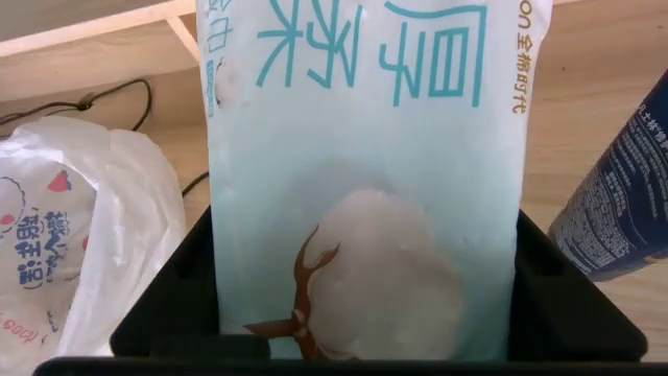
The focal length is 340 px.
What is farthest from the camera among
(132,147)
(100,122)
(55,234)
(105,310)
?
(100,122)

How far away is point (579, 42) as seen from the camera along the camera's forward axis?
40.3 centimetres

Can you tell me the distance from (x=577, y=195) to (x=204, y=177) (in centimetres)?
41.6

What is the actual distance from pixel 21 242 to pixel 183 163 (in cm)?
21.7

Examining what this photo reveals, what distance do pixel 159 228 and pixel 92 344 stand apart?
0.362 ft

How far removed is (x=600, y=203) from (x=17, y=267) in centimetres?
61.5

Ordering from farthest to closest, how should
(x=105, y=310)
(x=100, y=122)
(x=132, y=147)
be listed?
(x=100, y=122), (x=132, y=147), (x=105, y=310)

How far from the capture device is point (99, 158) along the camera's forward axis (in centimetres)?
31.5

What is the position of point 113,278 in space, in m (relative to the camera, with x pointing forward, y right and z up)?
(0.293, -0.191, -0.080)

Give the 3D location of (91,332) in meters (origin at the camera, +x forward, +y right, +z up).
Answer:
(0.287, -0.206, -0.125)

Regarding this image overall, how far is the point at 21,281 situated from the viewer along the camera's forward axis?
0.427 m

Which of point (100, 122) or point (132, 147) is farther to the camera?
point (100, 122)

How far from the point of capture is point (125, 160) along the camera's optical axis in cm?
34.0

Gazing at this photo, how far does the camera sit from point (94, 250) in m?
0.288

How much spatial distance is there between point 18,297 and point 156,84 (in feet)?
1.207

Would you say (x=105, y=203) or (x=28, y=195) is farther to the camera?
(x=28, y=195)

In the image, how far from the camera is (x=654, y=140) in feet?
0.577

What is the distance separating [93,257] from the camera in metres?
0.286

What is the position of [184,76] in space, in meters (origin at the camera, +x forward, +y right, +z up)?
(0.573, -0.251, 0.186)

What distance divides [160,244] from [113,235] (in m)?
0.048

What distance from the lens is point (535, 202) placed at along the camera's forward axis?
327 millimetres

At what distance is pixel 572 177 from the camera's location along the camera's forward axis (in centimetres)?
33.0

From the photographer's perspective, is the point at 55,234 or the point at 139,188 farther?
the point at 55,234
